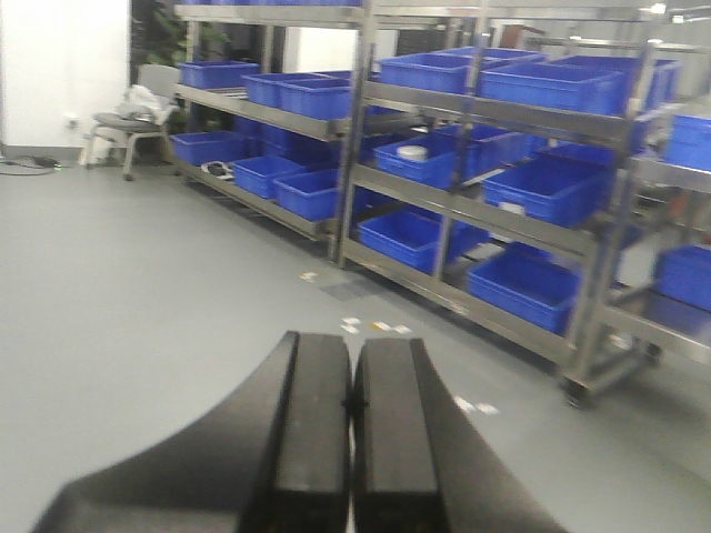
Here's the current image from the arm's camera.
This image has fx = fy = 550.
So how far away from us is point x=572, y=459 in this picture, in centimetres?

Point x=572, y=459 sits about 169.1 centimetres away.

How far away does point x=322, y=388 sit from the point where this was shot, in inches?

I'd say 3.7 inches.

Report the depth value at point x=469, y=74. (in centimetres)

225.9 centimetres or so.

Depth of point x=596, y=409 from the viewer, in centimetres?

Point x=596, y=409 sits about 196.8 centimetres away.

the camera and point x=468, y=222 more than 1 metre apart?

yep

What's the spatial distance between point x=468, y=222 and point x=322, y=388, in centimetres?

Approximately 224.0 centimetres.

